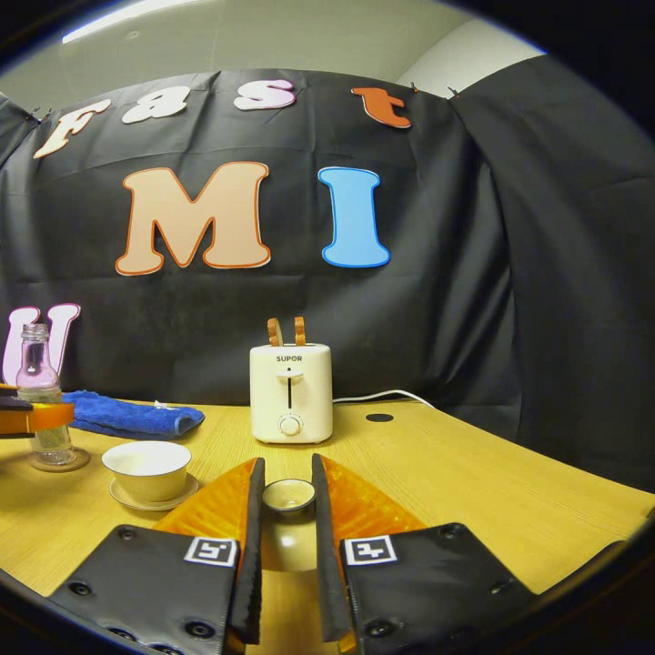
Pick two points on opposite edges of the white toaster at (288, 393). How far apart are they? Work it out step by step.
True span: about 13.5 cm
Edge pixels: (250, 394), (331, 392)
Span in the image = sqrt((331 - 250)^2 + (394 - 392)^2) = 81 px
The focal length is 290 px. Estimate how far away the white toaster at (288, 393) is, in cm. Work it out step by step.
Distance = focal length * true span / span in the image = 290 * 13.5 / 81 = 48.3 cm
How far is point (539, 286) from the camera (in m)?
0.562
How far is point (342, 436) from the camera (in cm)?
49.4
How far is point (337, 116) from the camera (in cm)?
67.5
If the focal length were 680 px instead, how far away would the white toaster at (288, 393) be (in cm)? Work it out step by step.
Distance = focal length * true span / span in the image = 680 * 13.5 / 81 = 113.3 cm
